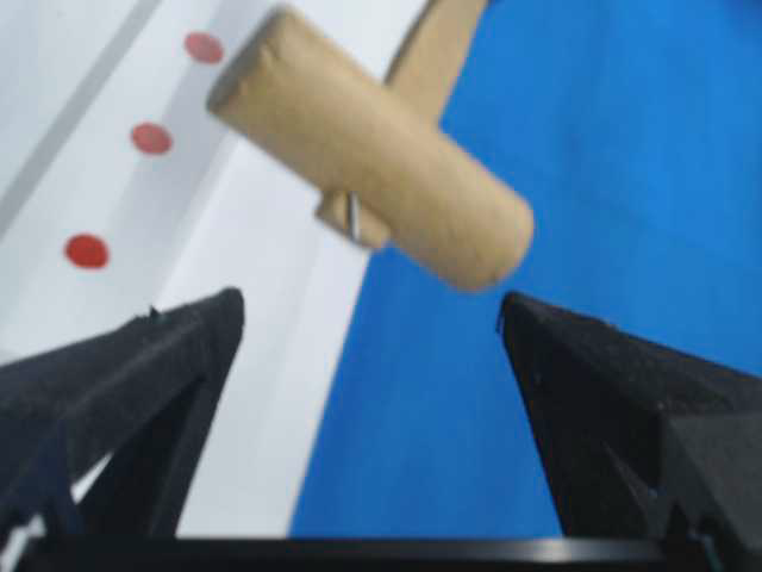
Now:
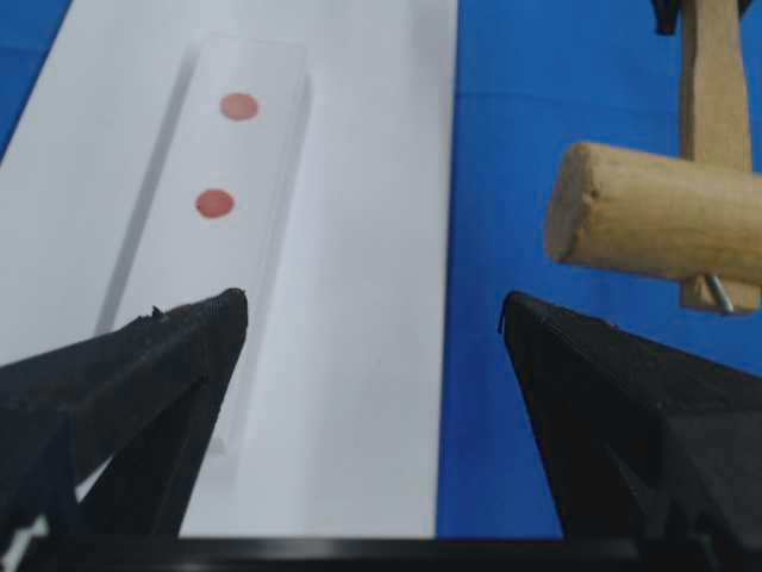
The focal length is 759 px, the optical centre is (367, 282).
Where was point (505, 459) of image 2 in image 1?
[356, 493]
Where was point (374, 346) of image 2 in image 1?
[263, 345]
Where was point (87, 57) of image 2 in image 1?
out of view
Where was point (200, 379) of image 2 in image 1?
on the gripper
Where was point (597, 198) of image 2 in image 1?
moved
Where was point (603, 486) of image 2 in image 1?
on the gripper
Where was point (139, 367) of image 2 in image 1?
on the gripper
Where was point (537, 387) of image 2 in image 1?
on the gripper
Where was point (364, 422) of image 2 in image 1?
[232, 419]
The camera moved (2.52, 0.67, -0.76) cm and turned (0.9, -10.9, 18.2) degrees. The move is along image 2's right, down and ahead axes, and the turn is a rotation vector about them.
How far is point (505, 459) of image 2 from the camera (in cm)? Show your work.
Match in image 1: (356, 493)
Lens distortion: small
With the camera's turn undone = (356, 493) rotated by (-0.9, 10.9, -18.2) degrees = (571, 480)
Parallax in x = 571 − 505 = 66 px
Pixels from centre = 571 − 367 = 204 px
Depth = (focal length × move right − pixels from centre × move ahead) / parallax = (759 × 2.52 − 204 × (-0.76)) / 66 = (1912.68 − (-155.04)) / 66 = 2067.72 / 66 = 31.3 cm
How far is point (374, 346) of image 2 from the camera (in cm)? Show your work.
Match in image 1: (263, 345)
Lens distortion: small
With the camera's turn undone = (263, 345) rotated by (-0.9, 10.9, -18.2) degrees = (432, 363)
Parallax in x = 432 − 374 = 58 px
Pixels from centre = 432 − 367 = 65 px
Depth = (focal length × move right − pixels from centre × move ahead) / parallax = (759 × 2.52 − 65 × (-0.76)) / 58 = (1912.68 − (-49.4)) / 58 = 1962.08 / 58 = 33.8 cm
